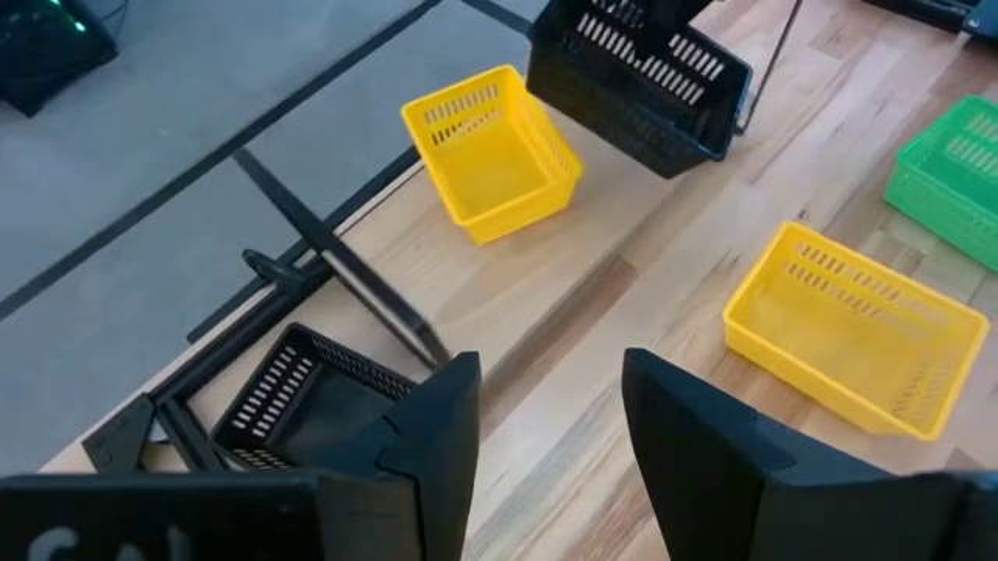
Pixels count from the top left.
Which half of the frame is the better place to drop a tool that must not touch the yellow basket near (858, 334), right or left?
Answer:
left
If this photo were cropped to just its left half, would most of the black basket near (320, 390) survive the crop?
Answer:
yes
